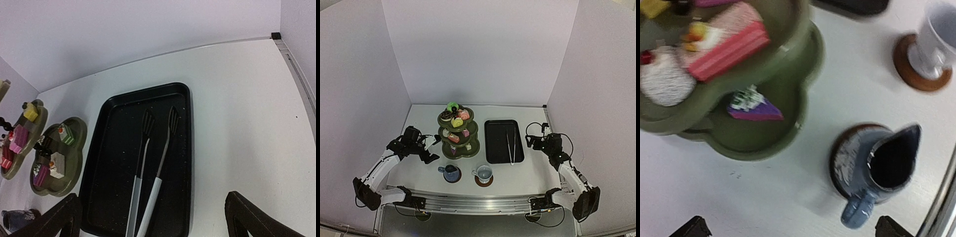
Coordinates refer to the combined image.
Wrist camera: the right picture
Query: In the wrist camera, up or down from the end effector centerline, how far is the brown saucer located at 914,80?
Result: Nudge it 21 mm up.
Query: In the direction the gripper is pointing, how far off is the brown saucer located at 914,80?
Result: Looks like 219 mm.
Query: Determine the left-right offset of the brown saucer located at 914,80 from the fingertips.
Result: 183 mm right.
